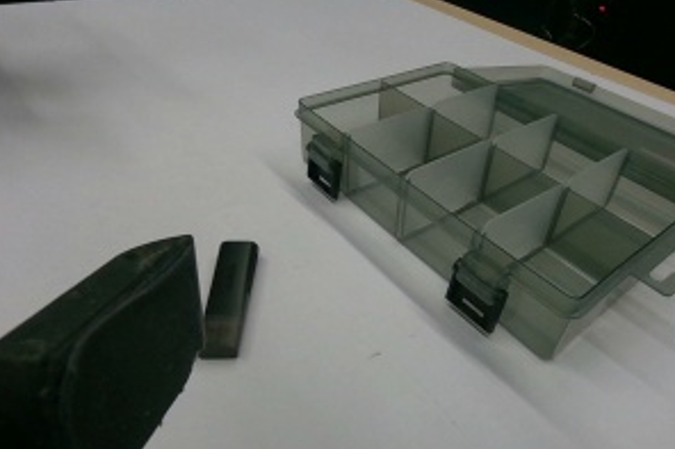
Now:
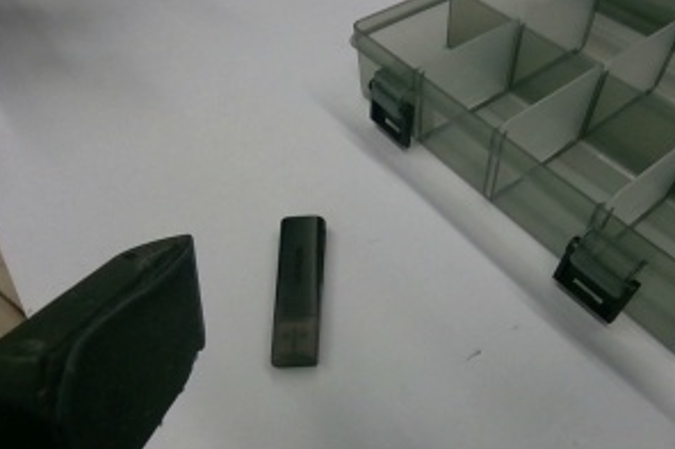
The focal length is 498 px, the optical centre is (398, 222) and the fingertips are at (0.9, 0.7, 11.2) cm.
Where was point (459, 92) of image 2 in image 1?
[382, 158]
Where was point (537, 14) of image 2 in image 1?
[446, 105]
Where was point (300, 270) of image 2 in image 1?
[231, 281]
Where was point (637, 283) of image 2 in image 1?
[505, 292]
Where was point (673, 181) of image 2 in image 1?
[547, 231]
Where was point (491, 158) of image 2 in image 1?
[399, 202]
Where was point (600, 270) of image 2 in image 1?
[477, 282]
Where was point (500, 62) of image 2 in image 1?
[417, 138]
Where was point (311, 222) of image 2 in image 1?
[246, 246]
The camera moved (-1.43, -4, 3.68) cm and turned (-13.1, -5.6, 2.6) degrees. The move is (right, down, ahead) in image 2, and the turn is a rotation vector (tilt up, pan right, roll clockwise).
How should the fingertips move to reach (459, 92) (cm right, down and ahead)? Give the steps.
Match in image 1: (382, 158)
Lens distortion: small
With the camera's turn undone = (382, 158) rotated by (13.1, 5.6, -2.6) degrees = (426, 36)
Disparity in y = 36 - 92 = -56 px
Pixels from centre = 36 - 222 = -186 px
Depth = (focal length * move down - pixels from centre * move ahead) / disparity = (498 * (-4) - (-186) * 3.68) / (-56) = (-1992 - (-684.48)) / (-56) = -1307.52 / (-56) = 23.3 cm
Right of the camera = (x - centre x) * depth / focal length = (459 - 398) * 23.3 / 498 = 2.9 cm
Down from the camera = (y - centre y) * depth / focal length = (92 - 222) * 23.3 / 498 = -6.1 cm
Offset = (right, down, depth) - fingertips = (2.9, -6.1, 23.3) - (0.9, 0.7, 11.2) = (2.0, -6.8, 12.1) cm
Between the fingers? no
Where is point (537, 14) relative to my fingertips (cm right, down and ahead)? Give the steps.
Match in image 1: (446, 105)
Lens distortion: small
With the camera's turn undone = (446, 105) rotated by (13.1, 5.6, -2.6) degrees = (494, -31)
Disparity in y = -31 - 14 = -45 px
Pixels from centre = -31 - 222 = -253 px
Depth = (focal length * move down - pixels from centre * move ahead) / disparity = (498 * (-4) - (-253) * 3.68) / (-45) = (-1992 - (-931.04)) / (-45) = -1060.96 / (-45) = 23.6 cm
Right of the camera = (x - centre x) * depth / focal length = (537 - 398) * 23.6 / 498 = 6.6 cm
Down from the camera = (y - centre y) * depth / focal length = (14 - 222) * 23.6 / 498 = -9.9 cm
Offset = (right, down, depth) - fingertips = (6.6, -9.9, 23.6) - (0.9, 0.7, 11.2) = (5.7, -10.6, 12.4) cm
Between the fingers? no
